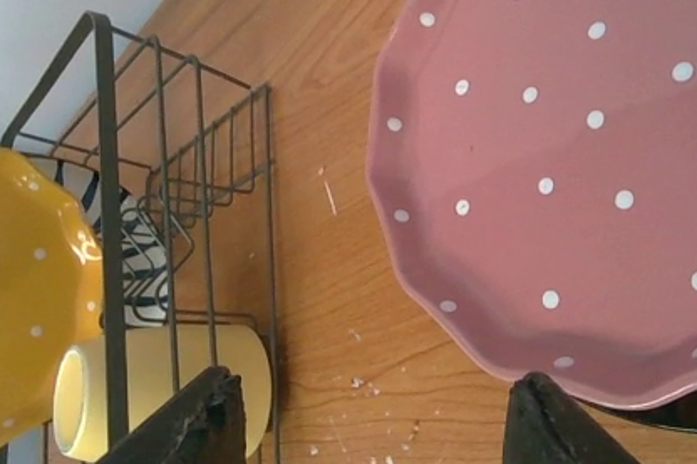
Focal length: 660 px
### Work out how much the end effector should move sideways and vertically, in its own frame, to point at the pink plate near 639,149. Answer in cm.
8.6 right / 2.0 down

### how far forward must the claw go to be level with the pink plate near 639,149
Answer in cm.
12.5

